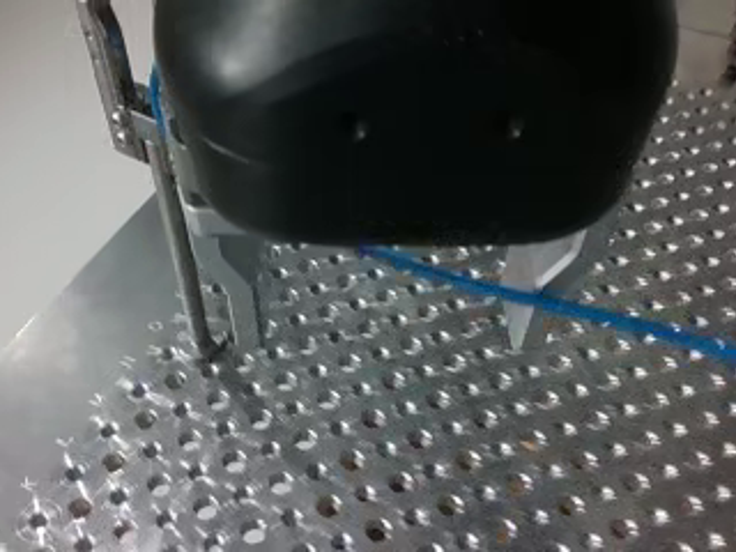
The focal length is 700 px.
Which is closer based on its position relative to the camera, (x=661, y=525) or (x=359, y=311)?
(x=661, y=525)

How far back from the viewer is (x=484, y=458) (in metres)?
0.27

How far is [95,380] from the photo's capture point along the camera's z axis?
281 mm

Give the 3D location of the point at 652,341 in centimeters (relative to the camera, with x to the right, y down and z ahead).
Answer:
(12.4, 2.9, 31.2)

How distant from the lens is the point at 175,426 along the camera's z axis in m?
0.27

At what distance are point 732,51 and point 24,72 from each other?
1514 mm

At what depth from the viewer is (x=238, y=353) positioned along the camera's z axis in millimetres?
293

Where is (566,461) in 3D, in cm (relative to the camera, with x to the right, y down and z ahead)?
(7.7, 7.1, 27.1)

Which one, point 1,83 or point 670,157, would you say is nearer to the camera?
point 670,157

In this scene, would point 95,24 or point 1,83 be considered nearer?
point 95,24

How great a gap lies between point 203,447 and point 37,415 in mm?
67

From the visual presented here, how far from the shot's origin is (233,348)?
295mm

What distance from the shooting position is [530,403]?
0.29 m

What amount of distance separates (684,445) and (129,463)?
21.5cm

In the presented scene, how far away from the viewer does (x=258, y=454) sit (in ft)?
0.87

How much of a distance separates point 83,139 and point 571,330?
1.33 meters

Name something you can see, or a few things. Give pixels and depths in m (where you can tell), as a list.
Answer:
- post (178, 231)
- clip (113, 70): 0.192 m

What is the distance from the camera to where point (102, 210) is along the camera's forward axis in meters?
1.30
